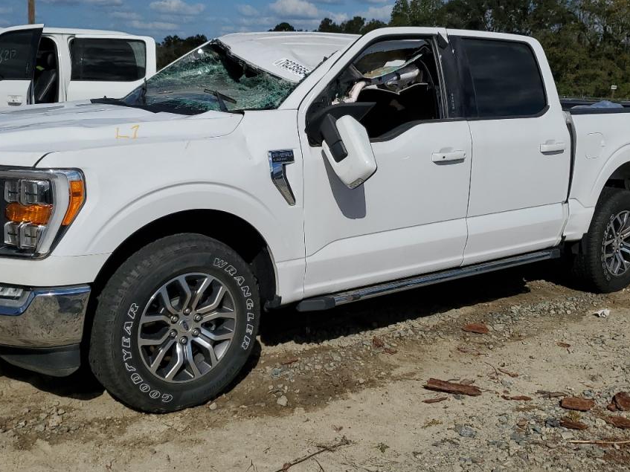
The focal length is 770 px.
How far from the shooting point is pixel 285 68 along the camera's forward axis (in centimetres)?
461

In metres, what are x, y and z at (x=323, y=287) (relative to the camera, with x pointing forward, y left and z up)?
(4.46, -0.05, -0.30)

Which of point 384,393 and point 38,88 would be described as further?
point 38,88

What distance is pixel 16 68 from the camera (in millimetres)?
9171

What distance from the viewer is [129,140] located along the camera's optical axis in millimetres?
3762

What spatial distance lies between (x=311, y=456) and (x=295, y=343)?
4.81 feet

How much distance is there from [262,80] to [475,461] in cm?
245

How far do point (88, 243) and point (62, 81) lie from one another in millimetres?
6543

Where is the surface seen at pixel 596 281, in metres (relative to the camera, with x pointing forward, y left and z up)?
(6.26, -2.27, -0.37)

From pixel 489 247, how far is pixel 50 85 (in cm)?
649

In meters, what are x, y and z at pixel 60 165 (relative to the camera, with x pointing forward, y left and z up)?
(3.47, 1.15, 0.32)

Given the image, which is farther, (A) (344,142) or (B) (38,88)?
(B) (38,88)

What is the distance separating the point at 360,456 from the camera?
370cm

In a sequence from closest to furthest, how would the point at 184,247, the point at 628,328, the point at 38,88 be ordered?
the point at 184,247
the point at 628,328
the point at 38,88

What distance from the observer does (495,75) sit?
5358 millimetres

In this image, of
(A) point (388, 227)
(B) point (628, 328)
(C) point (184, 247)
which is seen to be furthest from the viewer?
(B) point (628, 328)

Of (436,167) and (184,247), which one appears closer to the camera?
(184,247)

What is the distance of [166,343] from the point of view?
3842 millimetres

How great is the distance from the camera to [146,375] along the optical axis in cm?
377

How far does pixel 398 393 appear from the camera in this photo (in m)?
4.42

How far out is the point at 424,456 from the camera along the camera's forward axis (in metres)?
3.72

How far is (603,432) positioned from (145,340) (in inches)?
94.8

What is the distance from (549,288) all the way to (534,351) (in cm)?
156
